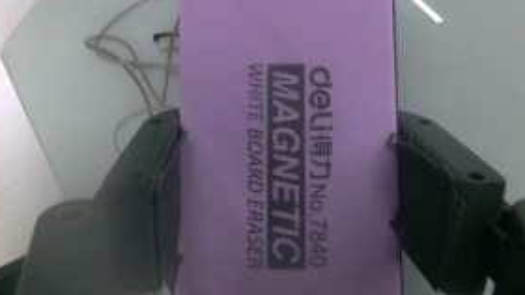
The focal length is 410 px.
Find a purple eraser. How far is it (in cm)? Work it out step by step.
Pixel: (290, 245)
Edges: (187, 134), (393, 134)
Span in the image = 393 - 187 = 206 px
Actual span ≈ 4.0 cm
Distance = focal length * actual span / span in the image = 410 * 4.0 / 206 = 8.0 cm
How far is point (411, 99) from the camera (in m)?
0.11
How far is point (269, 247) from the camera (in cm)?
7.8
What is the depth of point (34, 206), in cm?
16.0
